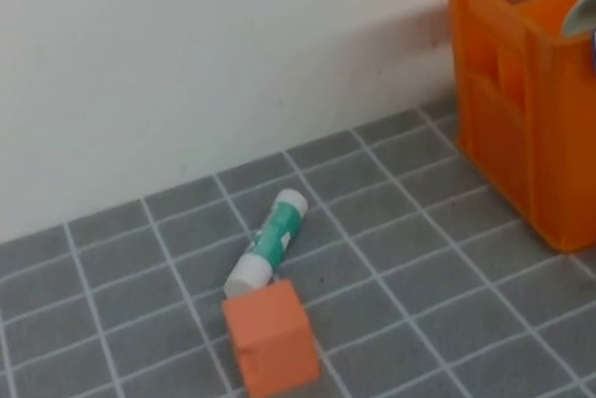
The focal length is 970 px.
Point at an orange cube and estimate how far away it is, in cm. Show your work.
Location: (268, 324)
Edge pixels: (255, 291), (289, 388)
Size in pixels = √((289 - 255)² + (388 - 291)²) = 103 px
Actual size ≈ 5.0 cm
Distance from the camera = focal length × actual size / size in pixels = 970 × 5.0 / 103 = 47.1 cm
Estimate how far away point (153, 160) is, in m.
0.628
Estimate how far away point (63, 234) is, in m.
0.609
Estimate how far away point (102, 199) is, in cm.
62.7
